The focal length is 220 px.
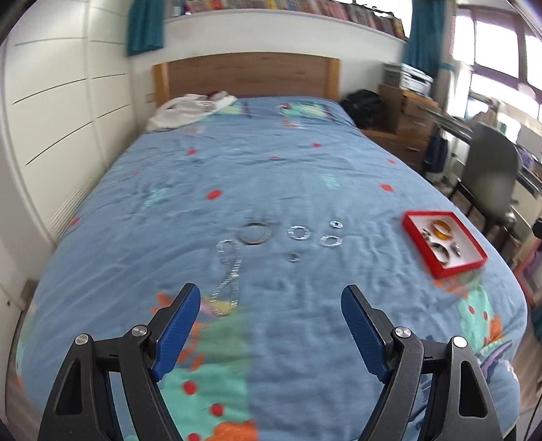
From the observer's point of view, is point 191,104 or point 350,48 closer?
point 191,104

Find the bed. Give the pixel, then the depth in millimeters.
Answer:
[266,171], 688 millimeters

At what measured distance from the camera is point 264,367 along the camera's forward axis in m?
0.257

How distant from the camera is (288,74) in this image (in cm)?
149.3

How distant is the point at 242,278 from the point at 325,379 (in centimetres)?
22.0

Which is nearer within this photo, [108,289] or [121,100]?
[108,289]

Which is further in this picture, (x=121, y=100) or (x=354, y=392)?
(x=121, y=100)

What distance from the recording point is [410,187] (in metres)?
0.664

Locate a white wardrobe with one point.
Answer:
(60, 110)

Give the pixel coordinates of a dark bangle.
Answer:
[254, 232]

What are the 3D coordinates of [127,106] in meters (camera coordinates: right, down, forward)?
(-1.205, -0.975, 1.369)

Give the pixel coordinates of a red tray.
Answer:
[444, 243]

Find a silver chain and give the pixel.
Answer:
(234,270)

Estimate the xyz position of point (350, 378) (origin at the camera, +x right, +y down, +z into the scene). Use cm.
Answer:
(11.3, 22.2, 23.7)

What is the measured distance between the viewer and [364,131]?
5.094 ft

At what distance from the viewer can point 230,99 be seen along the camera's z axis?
4.324ft

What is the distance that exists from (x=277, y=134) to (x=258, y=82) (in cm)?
86.0

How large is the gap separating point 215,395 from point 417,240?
51.5cm

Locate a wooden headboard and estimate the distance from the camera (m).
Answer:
(246, 75), 1.461 m

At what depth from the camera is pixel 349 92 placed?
1.663 metres

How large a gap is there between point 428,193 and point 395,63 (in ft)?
5.227

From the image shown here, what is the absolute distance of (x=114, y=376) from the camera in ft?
0.693

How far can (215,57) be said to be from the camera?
4.386 ft
